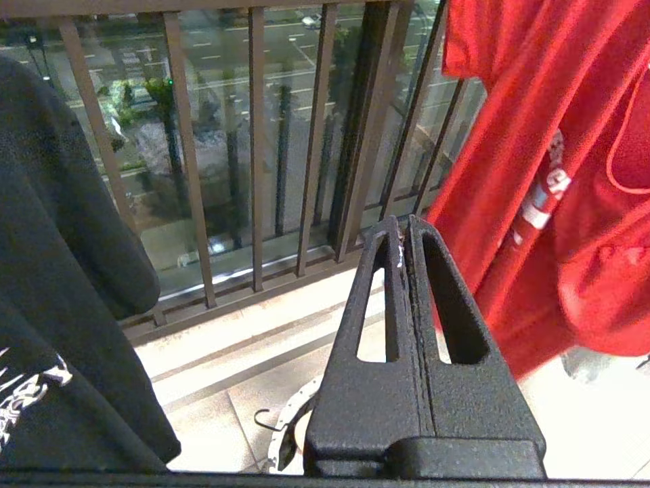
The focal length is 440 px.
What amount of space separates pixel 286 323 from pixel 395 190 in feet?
1.509

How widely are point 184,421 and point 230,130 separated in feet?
2.560

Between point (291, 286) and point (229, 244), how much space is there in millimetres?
229

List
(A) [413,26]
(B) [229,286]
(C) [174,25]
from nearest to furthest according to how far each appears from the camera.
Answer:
(C) [174,25], (A) [413,26], (B) [229,286]

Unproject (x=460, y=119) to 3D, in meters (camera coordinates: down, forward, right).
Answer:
(-0.319, 1.102, 0.349)

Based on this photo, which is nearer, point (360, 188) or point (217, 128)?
point (217, 128)

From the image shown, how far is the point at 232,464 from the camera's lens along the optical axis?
44.41 inches

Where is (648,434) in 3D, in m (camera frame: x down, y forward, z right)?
(0.612, 1.299, 1.038)

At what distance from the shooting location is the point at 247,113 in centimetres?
80.3

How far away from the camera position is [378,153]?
104.9 centimetres

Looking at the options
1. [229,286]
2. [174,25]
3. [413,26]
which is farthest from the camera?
[229,286]

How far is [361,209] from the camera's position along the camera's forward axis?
45.98 inches

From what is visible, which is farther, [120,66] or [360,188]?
[360,188]

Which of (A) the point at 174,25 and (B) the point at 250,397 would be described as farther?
(B) the point at 250,397

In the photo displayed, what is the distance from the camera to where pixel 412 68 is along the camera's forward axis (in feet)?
2.999

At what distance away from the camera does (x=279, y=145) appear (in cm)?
90.2

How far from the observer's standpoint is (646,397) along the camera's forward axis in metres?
1.375

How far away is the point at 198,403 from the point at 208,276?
1.290 ft

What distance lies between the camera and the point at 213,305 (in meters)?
1.116

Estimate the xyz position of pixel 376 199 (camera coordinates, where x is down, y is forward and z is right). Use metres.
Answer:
(-0.120, 1.181, 0.142)

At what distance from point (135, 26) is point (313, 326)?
36.46 inches

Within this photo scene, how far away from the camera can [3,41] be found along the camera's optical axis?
551 mm

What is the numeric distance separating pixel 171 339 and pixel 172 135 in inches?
20.90
